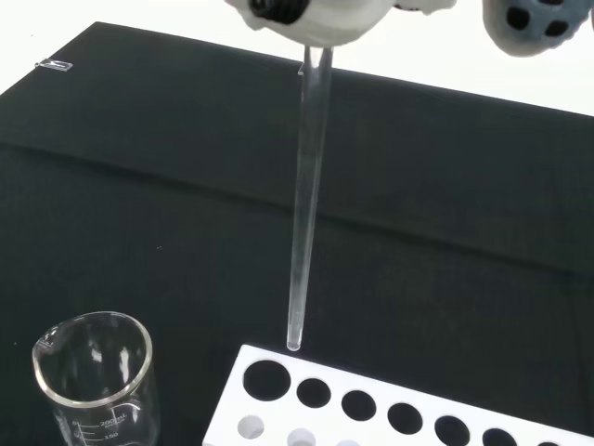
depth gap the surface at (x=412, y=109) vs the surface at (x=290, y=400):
432mm
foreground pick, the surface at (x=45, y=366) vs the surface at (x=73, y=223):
the surface at (x=45, y=366)
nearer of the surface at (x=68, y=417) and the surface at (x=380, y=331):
the surface at (x=68, y=417)
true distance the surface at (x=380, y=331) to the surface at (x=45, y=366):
271mm
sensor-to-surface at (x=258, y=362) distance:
370mm
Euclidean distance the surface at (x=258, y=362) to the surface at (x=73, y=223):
290mm
